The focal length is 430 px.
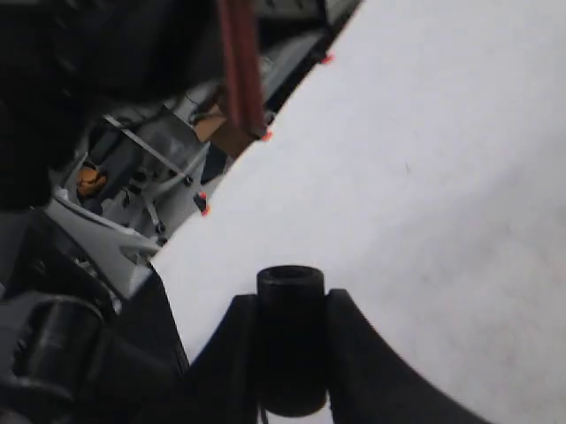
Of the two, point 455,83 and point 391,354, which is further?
point 455,83

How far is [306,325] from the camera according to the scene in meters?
0.103

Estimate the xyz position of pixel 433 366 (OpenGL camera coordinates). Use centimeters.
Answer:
(10.1, -11.8, -30.0)

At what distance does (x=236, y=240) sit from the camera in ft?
1.837

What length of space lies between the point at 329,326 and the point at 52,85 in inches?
5.45

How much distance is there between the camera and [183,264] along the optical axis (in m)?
0.616

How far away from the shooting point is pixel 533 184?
1.066ft

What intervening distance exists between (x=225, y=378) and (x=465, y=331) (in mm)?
264

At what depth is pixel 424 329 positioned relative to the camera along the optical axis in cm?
31.9

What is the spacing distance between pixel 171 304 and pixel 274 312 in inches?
20.27

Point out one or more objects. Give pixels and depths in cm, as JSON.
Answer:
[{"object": "sleeve", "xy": [291, 349], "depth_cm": 10.2}]

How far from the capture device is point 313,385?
10.3 centimetres

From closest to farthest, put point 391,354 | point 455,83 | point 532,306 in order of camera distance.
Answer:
point 391,354
point 532,306
point 455,83

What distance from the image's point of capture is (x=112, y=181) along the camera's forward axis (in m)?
2.979

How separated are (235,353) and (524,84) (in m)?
0.387

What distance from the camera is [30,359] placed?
0.351 m

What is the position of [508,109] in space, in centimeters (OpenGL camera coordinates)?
(19.2, 7.3, -37.8)

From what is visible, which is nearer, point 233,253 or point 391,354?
point 391,354
